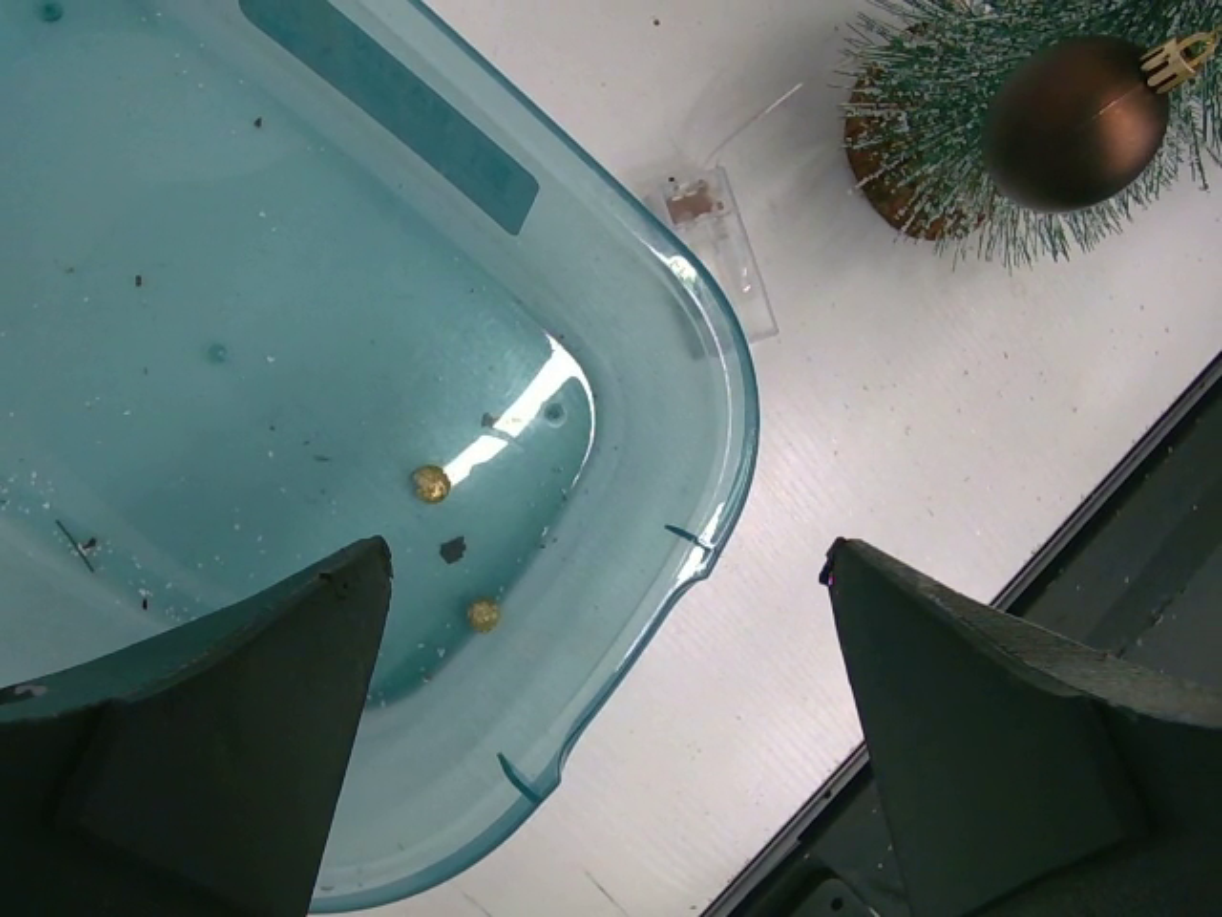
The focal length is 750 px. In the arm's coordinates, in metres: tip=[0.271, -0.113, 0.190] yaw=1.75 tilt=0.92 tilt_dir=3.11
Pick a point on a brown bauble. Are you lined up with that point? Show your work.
Brown bauble: pixel (1075, 125)
Where the gripper would land, going straight down: (504, 511)
Gap right in the image: about 0.137 m
Gap up in the image: about 0.110 m
Image right, in the arm's axes = (cos(yaw), sin(yaw)) = (cos(1.75), sin(1.75)) = (-0.178, 0.984)
Image up, in the arm's axes = (-sin(yaw), cos(yaw)) = (-0.984, -0.178)
Move = gap right * image right + gap up * image up = 0.137 * (-0.178, 0.984) + 0.110 * (-0.984, -0.178) = (-0.133, 0.115) m
Goal = tip + move = (0.271, -0.113) + (-0.133, 0.115) = (0.138, 0.002) m
Distance to move = sqrt((-0.133)^2 + 0.115^2) = 0.176 m
Lined up (within 0.02 m)? 0.176 >= 0.02, so no
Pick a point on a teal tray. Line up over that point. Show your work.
Teal tray: pixel (316, 266)
Where the gripper would land, going straight down: (504, 511)
Gap right in the image: about -0.076 m
Gap up in the image: about 0.099 m
Image right, in the arm's axes = (cos(yaw), sin(yaw)) = (cos(1.75), sin(1.75)) = (-0.178, 0.984)
Image up, in the arm's axes = (-sin(yaw), cos(yaw)) = (-0.984, -0.178)
Move = gap right * image right + gap up * image up = -0.076 * (-0.178, 0.984) + 0.099 * (-0.984, -0.178) = (-0.084, -0.092) m
Goal = tip + move = (0.271, -0.113) + (-0.084, -0.092) = (0.187, -0.205) m
Distance to move = sqrt((-0.084)^2 + (-0.092)^2) = 0.125 m
Already lined up (within 0.02 m)? 0.125 >= 0.02, so no
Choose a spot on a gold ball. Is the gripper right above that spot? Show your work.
Gold ball: pixel (430, 482)
Where the gripper would land, going straight down: (504, 511)
Gap right in the image: about -0.031 m
Gap up in the image: about 0.013 m
Image right, in the arm's axes = (cos(yaw), sin(yaw)) = (cos(1.75), sin(1.75)) = (-0.178, 0.984)
Image up, in the arm's axes = (-sin(yaw), cos(yaw)) = (-0.984, -0.178)
Move = gap right * image right + gap up * image up = -0.031 * (-0.178, 0.984) + 0.013 * (-0.984, -0.178) = (-0.007, -0.033) m
Goal = tip + move = (0.271, -0.113) + (-0.007, -0.033) = (0.264, -0.146) m
Distance to move = sqrt((-0.007)^2 + (-0.033)^2) = 0.034 m
Lined up (within 0.02 m)? 0.034 >= 0.02, so no
